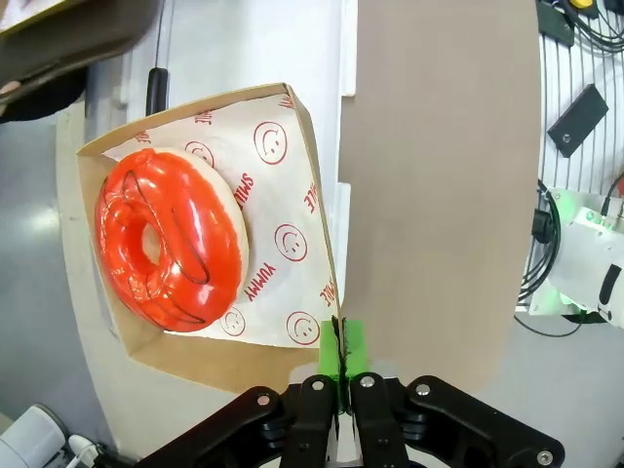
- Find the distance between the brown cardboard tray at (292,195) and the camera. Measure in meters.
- 0.144 meters
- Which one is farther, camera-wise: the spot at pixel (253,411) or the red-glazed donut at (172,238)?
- The red-glazed donut at (172,238)
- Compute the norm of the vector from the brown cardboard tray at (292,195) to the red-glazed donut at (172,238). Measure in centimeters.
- 5.2 centimeters
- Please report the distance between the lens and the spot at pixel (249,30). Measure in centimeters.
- 37.6 centimeters
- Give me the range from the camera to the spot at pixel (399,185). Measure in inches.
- 16.1 inches
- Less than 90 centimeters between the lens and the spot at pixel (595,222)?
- Yes
